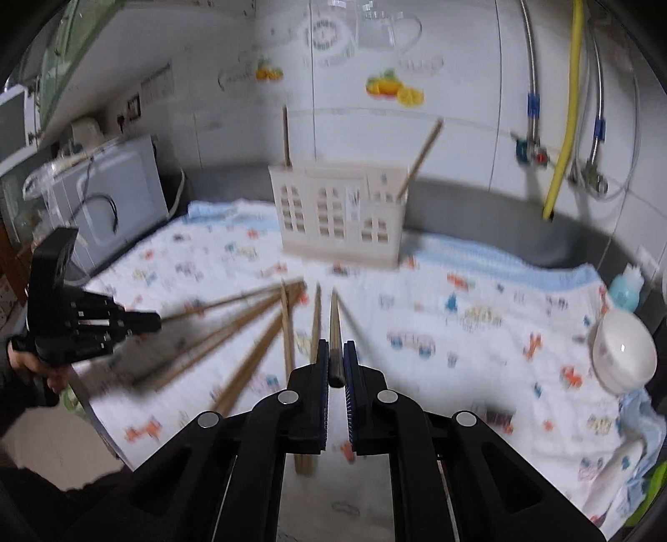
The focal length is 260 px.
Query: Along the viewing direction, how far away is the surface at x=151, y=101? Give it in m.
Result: It's about 0.461 m away.
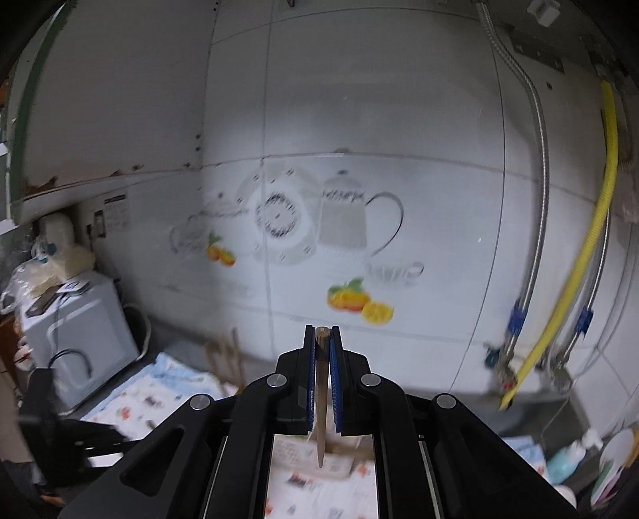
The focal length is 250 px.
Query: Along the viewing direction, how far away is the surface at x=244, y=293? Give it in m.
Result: It's about 0.413 m away.
